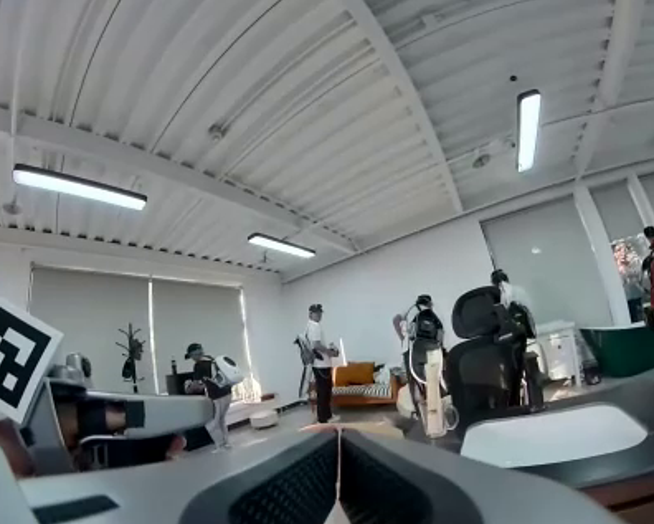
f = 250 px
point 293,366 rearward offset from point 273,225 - 1.14 metres
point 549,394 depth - 2.04 metres
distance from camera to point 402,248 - 4.21 metres
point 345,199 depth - 3.29 metres
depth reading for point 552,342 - 2.24 metres
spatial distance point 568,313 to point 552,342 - 0.74 metres
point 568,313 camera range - 2.53 metres
